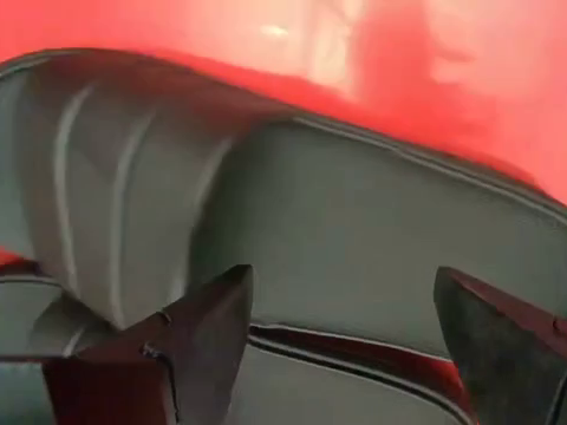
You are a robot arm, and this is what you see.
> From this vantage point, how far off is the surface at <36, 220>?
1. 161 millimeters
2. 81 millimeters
1
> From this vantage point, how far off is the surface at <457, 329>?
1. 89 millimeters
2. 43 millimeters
1
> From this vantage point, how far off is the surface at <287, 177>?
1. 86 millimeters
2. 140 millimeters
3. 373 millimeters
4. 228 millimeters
2
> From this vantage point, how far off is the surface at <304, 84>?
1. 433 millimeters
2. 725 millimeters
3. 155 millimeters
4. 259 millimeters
3
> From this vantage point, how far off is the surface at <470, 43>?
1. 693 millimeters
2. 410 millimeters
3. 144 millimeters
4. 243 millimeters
3
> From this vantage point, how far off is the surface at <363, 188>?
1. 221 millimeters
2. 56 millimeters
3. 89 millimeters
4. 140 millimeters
4
